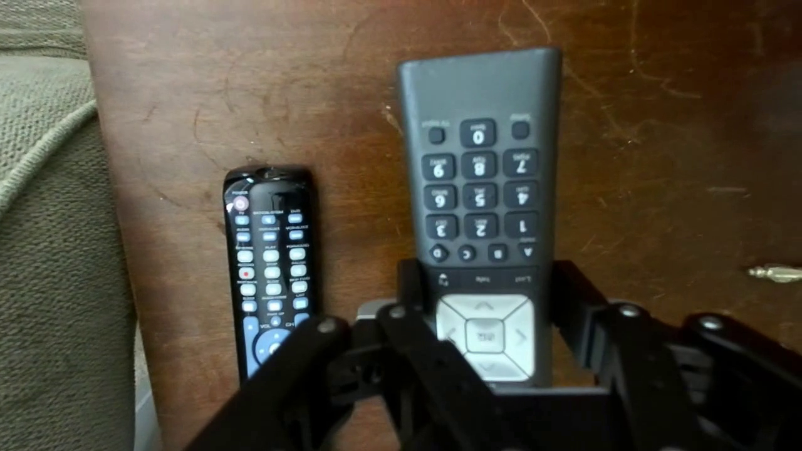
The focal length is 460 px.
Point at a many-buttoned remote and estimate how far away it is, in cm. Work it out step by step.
Position in the image: (480, 99)
Endpoints: (413, 216), (553, 216)
Size in pixels = 553 - 413 = 140 px
Actual size ≈ 4.5 cm
Depth = focal length · actual size / size in pixels = 460 · 4.5 / 140 = 14.8 cm
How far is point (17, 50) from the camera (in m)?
0.371
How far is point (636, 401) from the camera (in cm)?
8.3
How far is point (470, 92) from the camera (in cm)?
13.7
